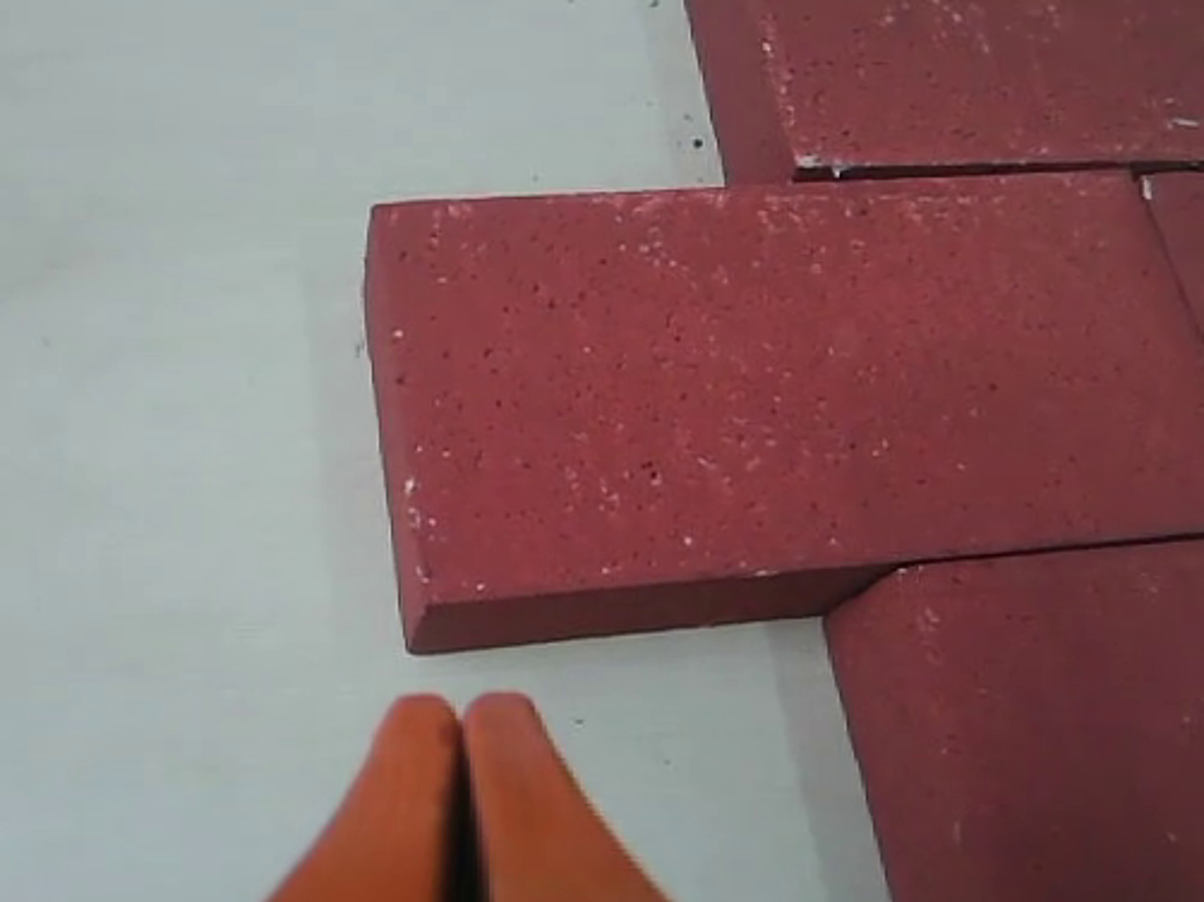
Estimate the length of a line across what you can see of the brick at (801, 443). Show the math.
True size ≈ 12.6 cm
Edge pixels: (776, 188), (818, 613)
Size in pixels = sqrt((818 - 776)^2 + (613 - 188)^2) = 427 px
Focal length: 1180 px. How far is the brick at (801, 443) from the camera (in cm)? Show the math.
Distance from the camera = focal length * true size / size in pixels = 1180 * 12.6 / 427 = 34.8 cm
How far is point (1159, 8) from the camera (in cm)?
40.6
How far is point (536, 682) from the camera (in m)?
0.335
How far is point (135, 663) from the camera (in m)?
0.323
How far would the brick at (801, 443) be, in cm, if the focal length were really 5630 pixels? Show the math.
Distance from the camera = focal length * true size / size in pixels = 5630 * 12.6 / 427 = 166.1 cm
